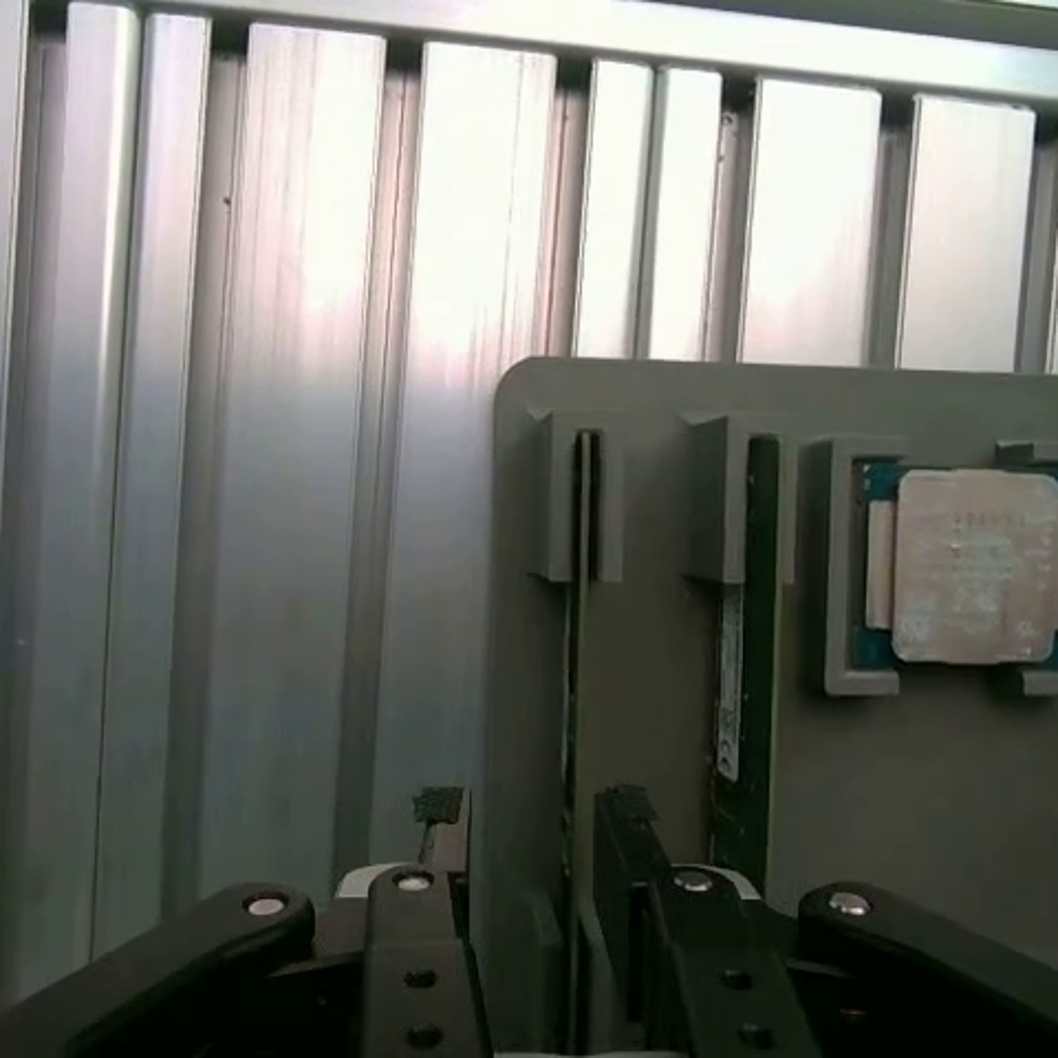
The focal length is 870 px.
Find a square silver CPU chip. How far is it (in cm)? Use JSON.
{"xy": [984, 538], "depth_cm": 19.2}
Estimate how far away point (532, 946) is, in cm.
19.5
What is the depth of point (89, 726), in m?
0.201
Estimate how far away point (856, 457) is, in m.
0.193
